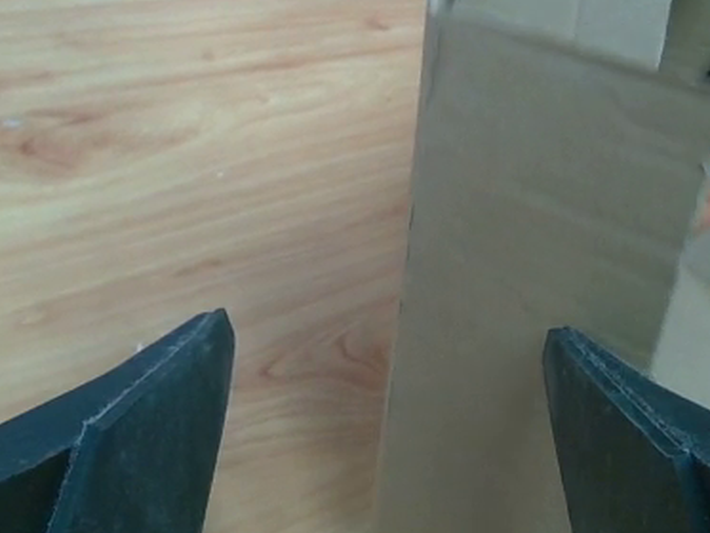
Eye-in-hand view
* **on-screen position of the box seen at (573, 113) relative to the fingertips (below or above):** Above.
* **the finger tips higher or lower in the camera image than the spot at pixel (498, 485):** Higher.
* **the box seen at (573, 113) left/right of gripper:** Right.
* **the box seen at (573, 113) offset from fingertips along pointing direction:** 3 centimetres.
